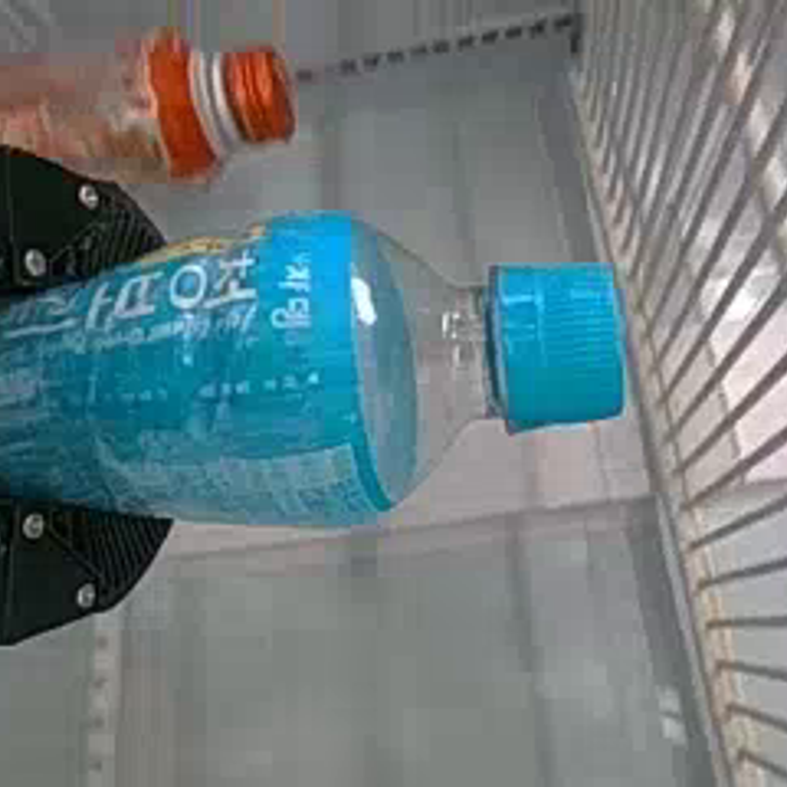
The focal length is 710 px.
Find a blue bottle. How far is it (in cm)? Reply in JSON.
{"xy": [244, 385], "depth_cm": 11.3}
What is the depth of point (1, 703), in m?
0.355
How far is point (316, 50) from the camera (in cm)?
41.3
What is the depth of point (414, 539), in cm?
36.3
